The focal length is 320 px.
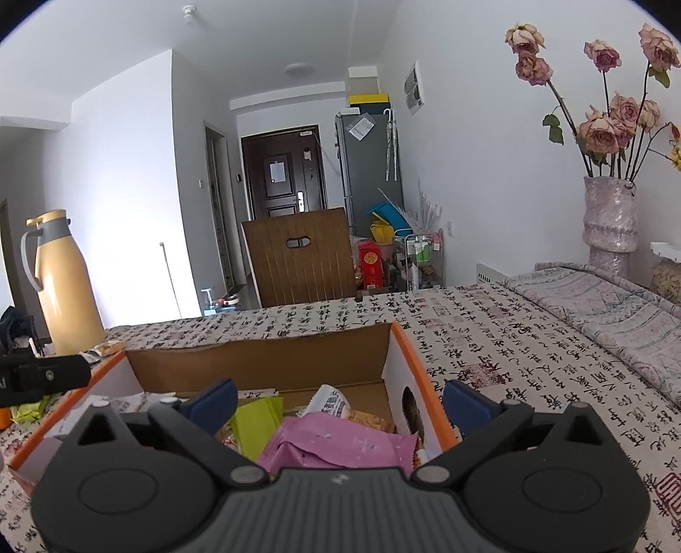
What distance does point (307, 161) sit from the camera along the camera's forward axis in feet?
14.276

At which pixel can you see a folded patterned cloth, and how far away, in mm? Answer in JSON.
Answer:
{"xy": [605, 298], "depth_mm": 426}

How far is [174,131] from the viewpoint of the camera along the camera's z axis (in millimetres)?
2184

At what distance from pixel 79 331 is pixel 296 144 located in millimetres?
4498

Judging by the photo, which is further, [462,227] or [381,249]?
[381,249]

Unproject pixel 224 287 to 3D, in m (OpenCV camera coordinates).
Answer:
(-1.314, -0.225, 3.374)

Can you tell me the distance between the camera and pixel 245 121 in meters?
4.012

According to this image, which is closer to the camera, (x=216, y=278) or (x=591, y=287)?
(x=591, y=287)

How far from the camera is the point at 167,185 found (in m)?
2.305

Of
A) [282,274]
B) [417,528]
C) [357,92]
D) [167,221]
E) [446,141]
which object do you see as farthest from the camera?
[357,92]

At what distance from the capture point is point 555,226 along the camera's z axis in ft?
2.701

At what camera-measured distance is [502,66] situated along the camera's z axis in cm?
82.3

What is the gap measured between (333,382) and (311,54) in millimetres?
3735

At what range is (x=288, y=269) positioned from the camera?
1141 millimetres

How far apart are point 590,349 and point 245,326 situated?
0.559 metres

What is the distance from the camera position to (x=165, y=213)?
7.813ft

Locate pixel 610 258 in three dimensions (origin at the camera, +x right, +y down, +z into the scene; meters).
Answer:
(0.546, -0.100, 0.464)

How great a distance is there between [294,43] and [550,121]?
3175mm
